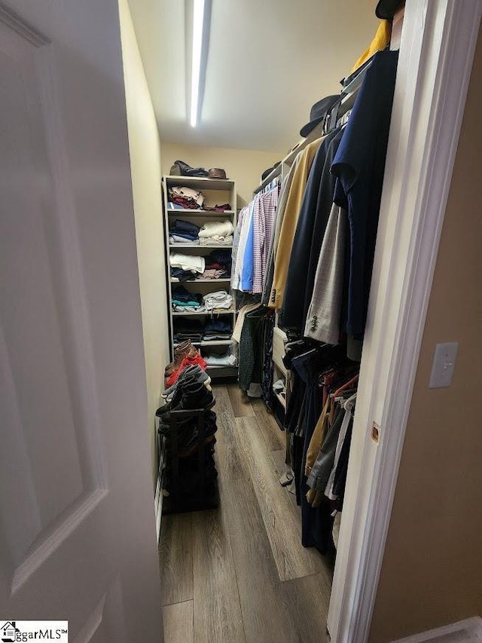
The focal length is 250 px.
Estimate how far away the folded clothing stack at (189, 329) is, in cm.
274.4
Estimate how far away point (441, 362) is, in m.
0.667
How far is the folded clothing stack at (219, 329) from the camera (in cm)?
276.0
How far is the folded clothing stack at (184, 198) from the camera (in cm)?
246.1
